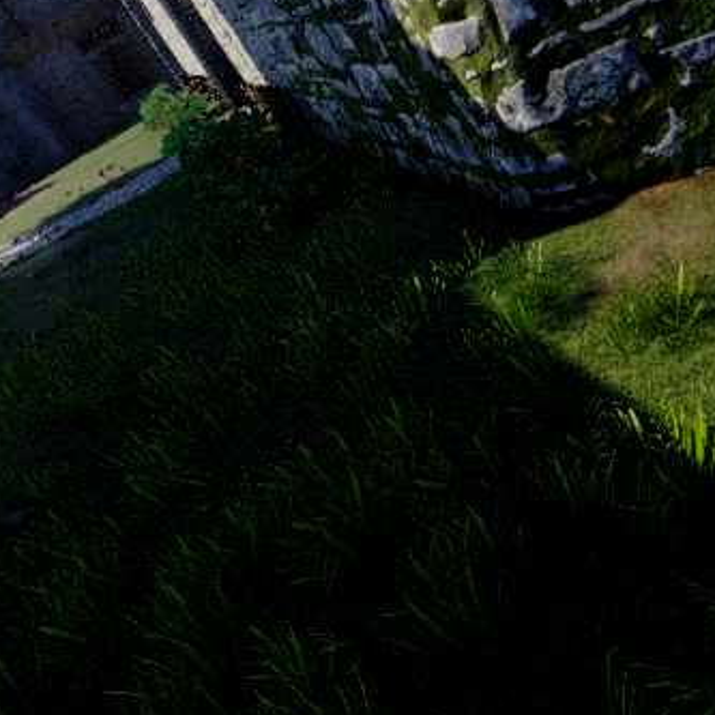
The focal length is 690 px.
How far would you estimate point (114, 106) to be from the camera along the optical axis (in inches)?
1620

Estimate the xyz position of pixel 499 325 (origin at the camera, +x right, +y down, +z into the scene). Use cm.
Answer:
(111, -26, 515)

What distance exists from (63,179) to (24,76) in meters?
10.9

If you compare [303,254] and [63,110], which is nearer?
[303,254]

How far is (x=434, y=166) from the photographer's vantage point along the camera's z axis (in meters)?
8.56

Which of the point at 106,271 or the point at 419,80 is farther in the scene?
the point at 106,271

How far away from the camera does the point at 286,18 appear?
10422 mm

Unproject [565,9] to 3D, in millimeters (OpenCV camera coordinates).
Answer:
(1661, -2763, 5133)

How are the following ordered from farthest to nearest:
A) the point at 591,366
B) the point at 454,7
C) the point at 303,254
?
1. the point at 303,254
2. the point at 454,7
3. the point at 591,366

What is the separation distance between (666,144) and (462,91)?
1.96 meters

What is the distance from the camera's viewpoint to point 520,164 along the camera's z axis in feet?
20.8

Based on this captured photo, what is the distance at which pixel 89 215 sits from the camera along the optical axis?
21.2 meters

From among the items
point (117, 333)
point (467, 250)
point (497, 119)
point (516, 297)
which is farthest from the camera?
point (117, 333)

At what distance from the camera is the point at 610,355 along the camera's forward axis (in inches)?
177

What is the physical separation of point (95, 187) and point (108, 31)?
22551mm

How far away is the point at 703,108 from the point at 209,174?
1053 cm

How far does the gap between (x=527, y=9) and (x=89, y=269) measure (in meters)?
11.7

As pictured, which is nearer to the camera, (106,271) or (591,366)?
(591,366)

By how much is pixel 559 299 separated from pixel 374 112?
5.25m

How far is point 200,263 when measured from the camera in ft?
37.5

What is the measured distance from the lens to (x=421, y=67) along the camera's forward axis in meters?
6.84

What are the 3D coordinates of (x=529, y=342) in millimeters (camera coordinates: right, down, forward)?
(1334, -122, 5102)

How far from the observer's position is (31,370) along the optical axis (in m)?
10.2
